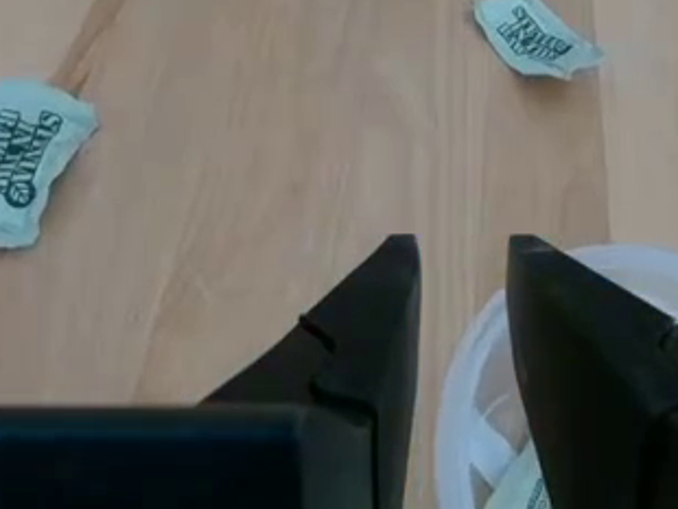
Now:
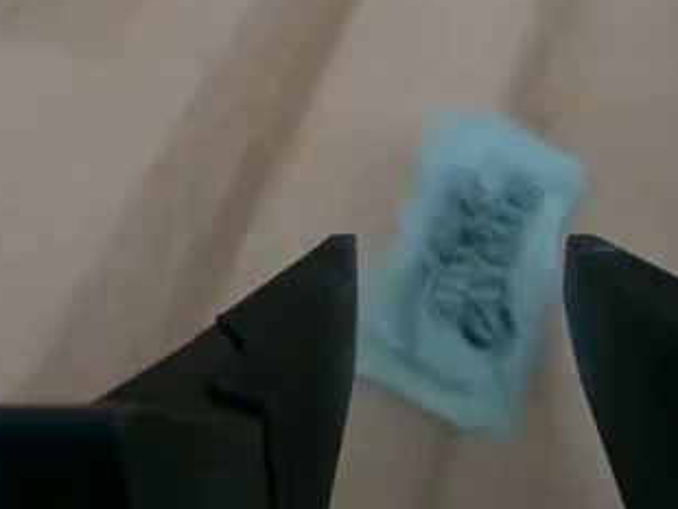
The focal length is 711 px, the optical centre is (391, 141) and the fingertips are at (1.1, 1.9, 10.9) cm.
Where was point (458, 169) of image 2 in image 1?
[8, 110]
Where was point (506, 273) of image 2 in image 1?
[36, 166]
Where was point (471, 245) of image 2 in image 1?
[16, 153]
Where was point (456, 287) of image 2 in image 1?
[4, 176]
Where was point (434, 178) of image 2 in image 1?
out of view
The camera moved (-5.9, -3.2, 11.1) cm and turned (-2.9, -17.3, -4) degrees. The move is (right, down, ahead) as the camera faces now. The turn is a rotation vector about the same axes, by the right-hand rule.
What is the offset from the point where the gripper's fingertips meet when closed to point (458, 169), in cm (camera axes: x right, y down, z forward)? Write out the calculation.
Match in image 1: (8, 110)
Lens distortion: small
With the camera's turn undone = (8, 110) rotated by (2.9, 17.3, 4) degrees = (255, 62)
Shift in x = 255 − 458 = -203 px
Pixels from centre = 255 − 391 = -136 px
Depth = (focal length × move right − pixels from centre × move ahead) / shift = (711 × (-5.9) − (-136) × 11.1) / (-203) = (-4194.9 − (-1509.6)) / (-203) = -2685.3 / (-203) = 13.2 cm
Right of the camera = (x − centre x) × depth / focal length = (458 − 391) × 13.2 / 711 = 1.2 cm
Down from the camera = (y − centre y) × depth / focal length = (169 − 141) × 13.2 / 711 = 0.5 cm
Offset = (right, down, depth) − fingertips = (1.2, 0.5, 13.2) − (1.1, 1.9, 10.9) = (0.1, -1.4, 2.3) cm
If I closed now, would that point be between the fingertips? no
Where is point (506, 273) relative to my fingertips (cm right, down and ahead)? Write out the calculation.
Match in image 1: (36, 166)
Lens distortion: small
With the camera's turn undone = (36, 166) rotated by (2.9, 17.3, 4) degrees = (276, 114)
Shift in x = 276 − 506 = -230 px
Pixels from centre = 276 − 391 = -115 px
Depth = (focal length × move right − pixels from centre × move ahead) / shift = (711 × (-5.9) − (-115) × 11.1) / (-230) = (-4194.9 − (-1276.5)) / (-230) = -2918.4 / (-230) = 12.7 cm
Right of the camera = (x − centre x) × depth / focal length = (506 − 391) × 12.7 / 711 = 2.1 cm
Down from the camera = (y − centre y) × depth / focal length = (273 − 141) × 12.7 / 711 = 2.4 cm
Offset = (right, down, depth) − fingertips = (2.1, 2.4, 12.7) − (1.1, 1.9, 10.9) = (1.0, 0.5, 1.8) cm
If I closed now, would that point be between the fingertips? maybe
